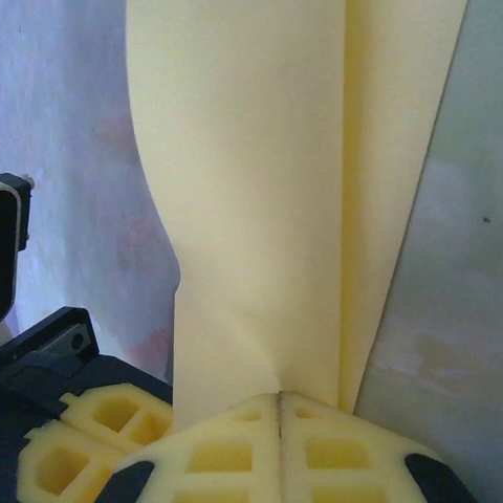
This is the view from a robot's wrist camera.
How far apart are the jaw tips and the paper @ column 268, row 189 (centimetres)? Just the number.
5.0
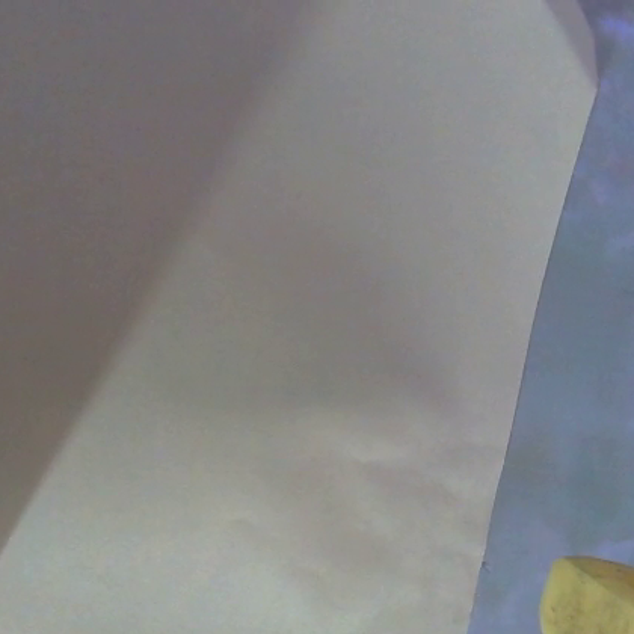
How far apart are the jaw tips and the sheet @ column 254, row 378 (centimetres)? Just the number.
3.0
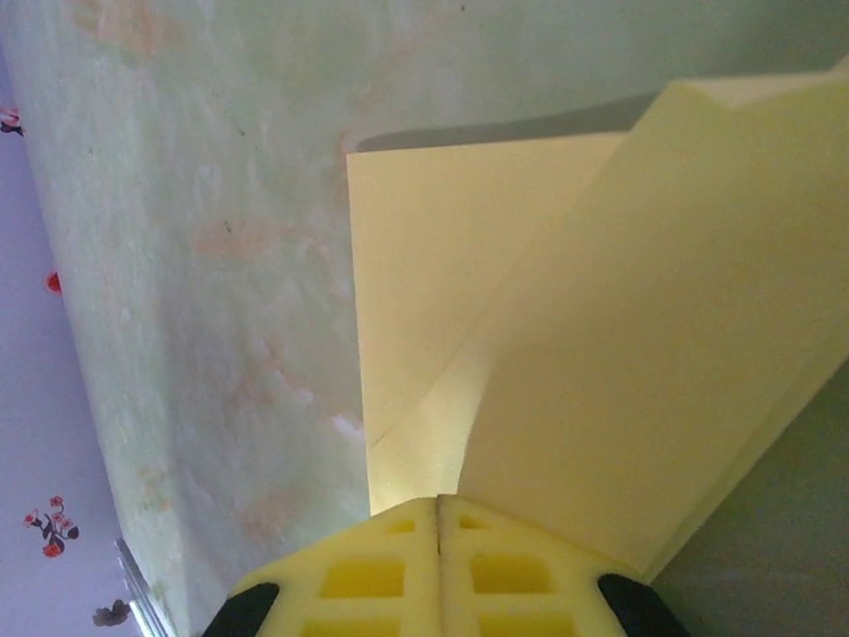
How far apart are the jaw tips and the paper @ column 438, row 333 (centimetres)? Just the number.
3.4
